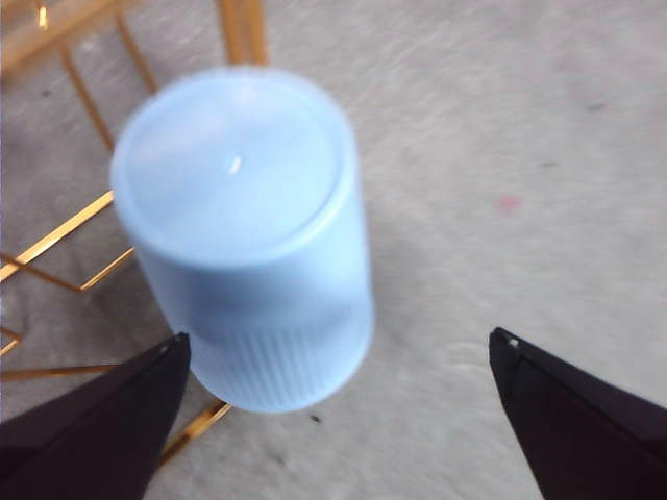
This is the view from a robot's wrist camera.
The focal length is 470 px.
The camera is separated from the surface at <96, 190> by 262 millimetres.
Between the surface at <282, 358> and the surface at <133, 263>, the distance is 145 millimetres.
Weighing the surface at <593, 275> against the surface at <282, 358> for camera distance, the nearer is the surface at <282, 358>.
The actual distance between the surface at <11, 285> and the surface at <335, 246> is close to 211 millimetres.
